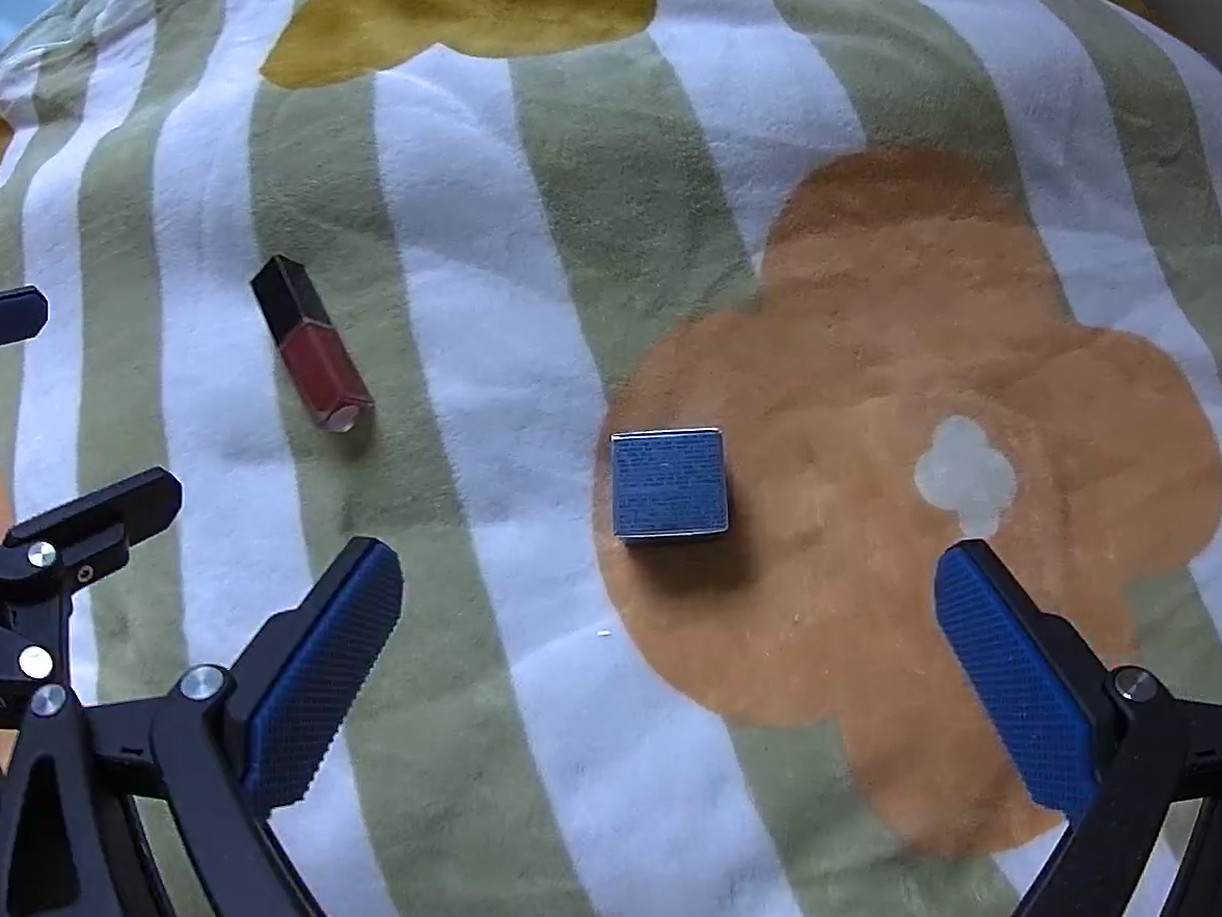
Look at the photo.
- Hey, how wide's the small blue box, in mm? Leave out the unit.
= 38
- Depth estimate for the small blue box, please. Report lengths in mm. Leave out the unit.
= 207
